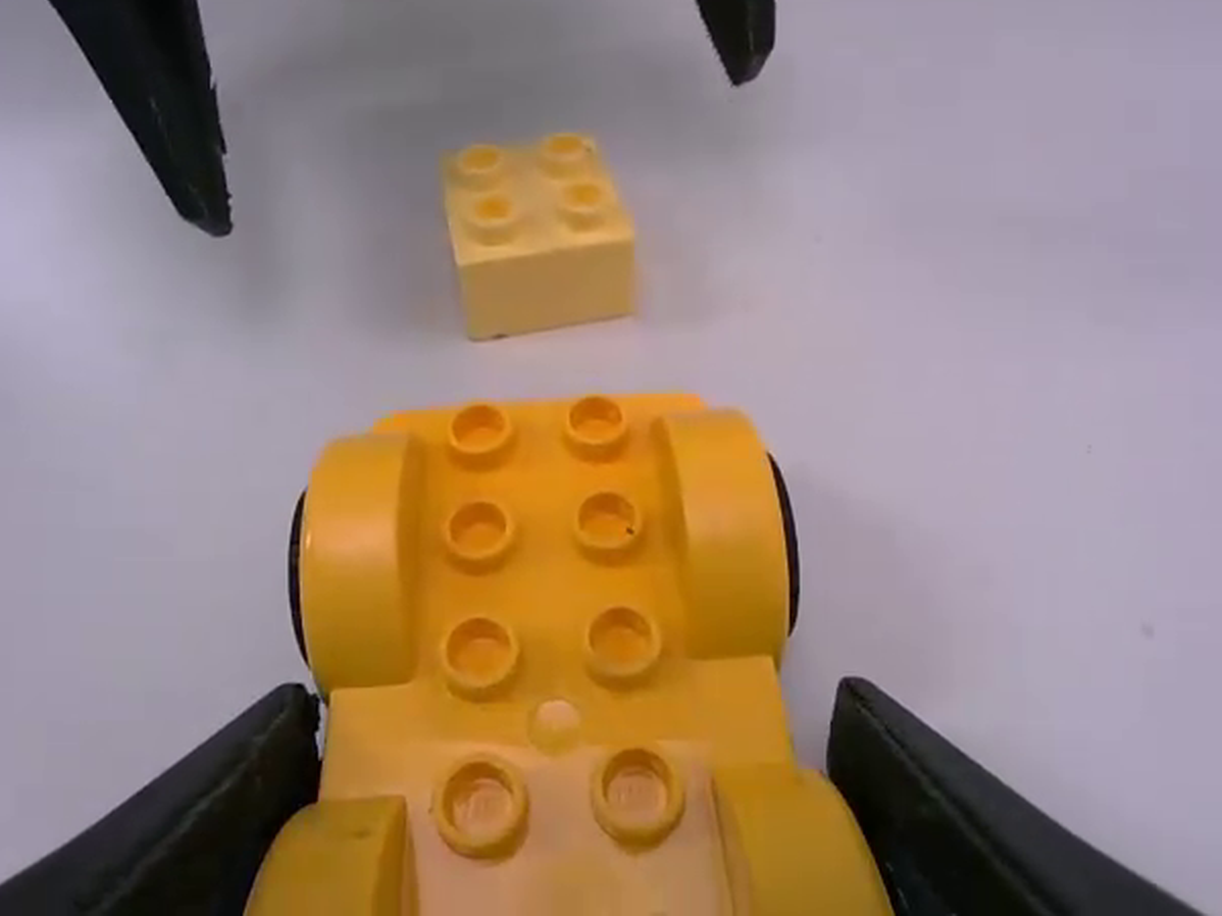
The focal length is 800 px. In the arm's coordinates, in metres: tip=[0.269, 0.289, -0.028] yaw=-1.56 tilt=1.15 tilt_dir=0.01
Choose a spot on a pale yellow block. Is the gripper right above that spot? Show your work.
Pale yellow block: at (547, 286)
Spot straight below the gripper: (577, 729)
Offset right in the picture: about -0.004 m
Offset up in the picture: about 0.081 m
Picture right, in the arm's axes = (cos(yaw), sin(yaw)) = (cos(-1.56), sin(-1.56)) = (0.011, -1.000)
Picture up, in the arm's axes = (-sin(yaw), cos(yaw)) = (1.000, 0.011)
Move = offset right * picture right + offset up * picture up = -0.004 * (0.011, -1.000) + 0.081 * (1.000, 0.011) = (0.081, 0.005) m
Goal = tip + move = (0.269, 0.289) + (0.081, 0.005) = (0.350, 0.294) m
Distance to move = sqrt(0.081^2 + 0.005^2) = 0.081 m
Lined up (within 0.02 m)? 0.081 >= 0.02, so no
